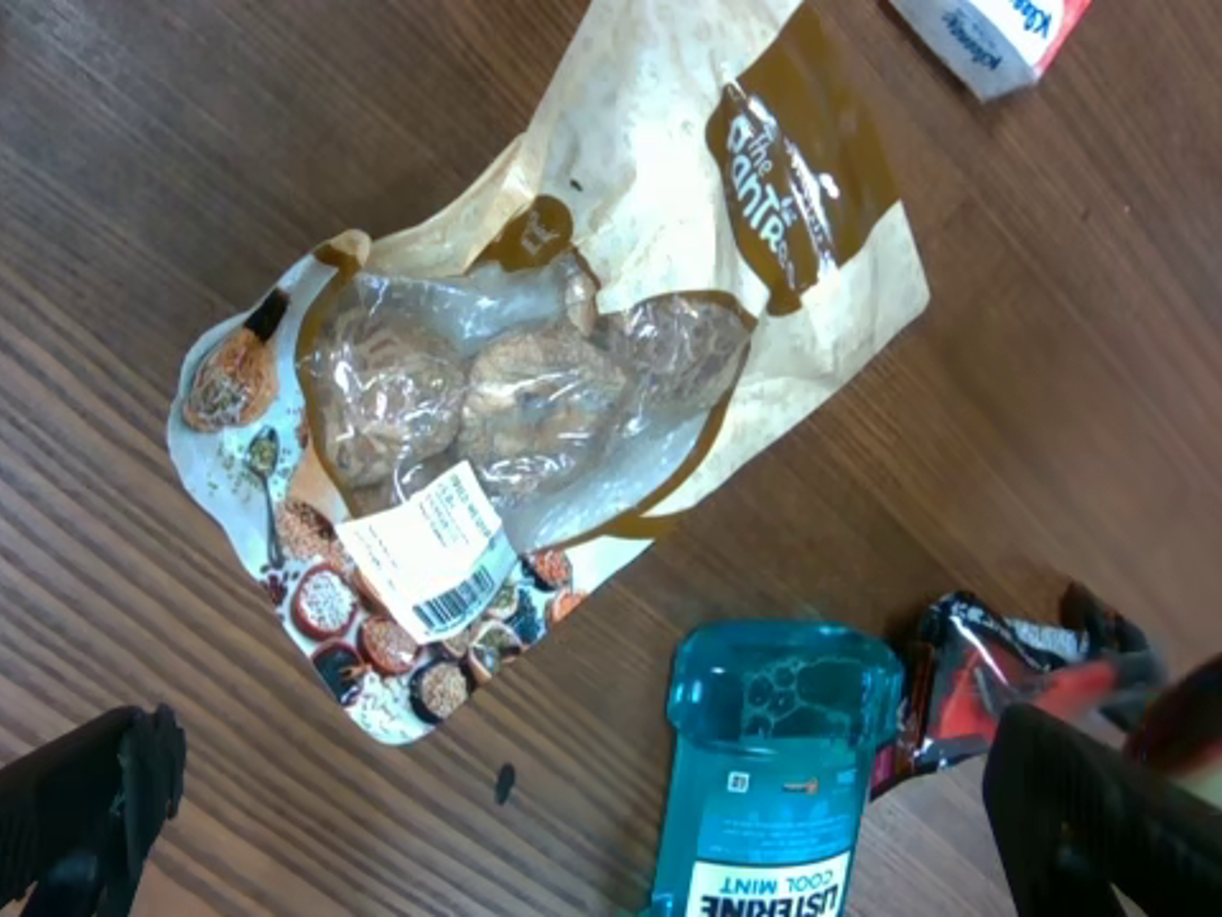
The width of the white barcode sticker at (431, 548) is 3.7 centimeters.
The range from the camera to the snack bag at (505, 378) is 20.9 centimeters.
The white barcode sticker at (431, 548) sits 21.5 centimeters from the camera.
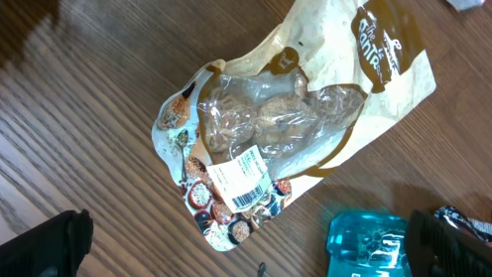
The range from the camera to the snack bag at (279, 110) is 21.7 centimeters.
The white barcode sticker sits 22.2 centimeters from the camera.
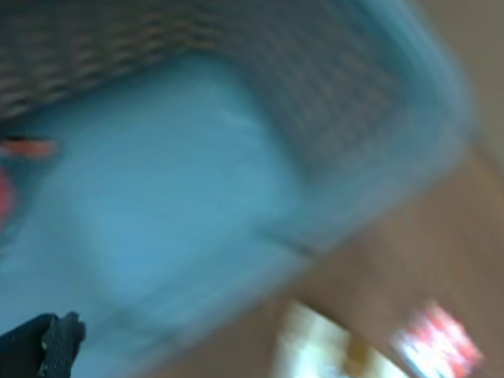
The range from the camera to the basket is 39.4 centimeters.
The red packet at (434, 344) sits 57.9 centimeters from the camera.
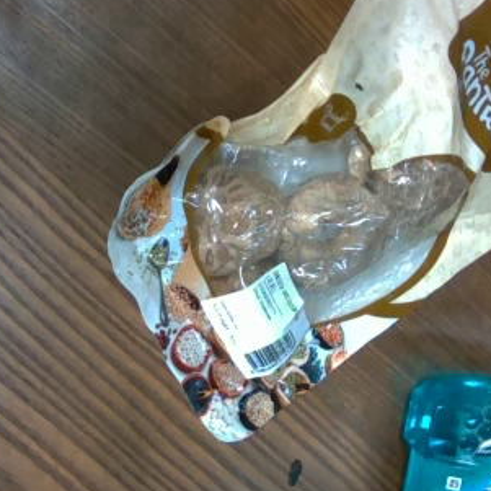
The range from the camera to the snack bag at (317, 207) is 20.9 centimeters.
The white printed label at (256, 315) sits 21.6 centimeters from the camera.
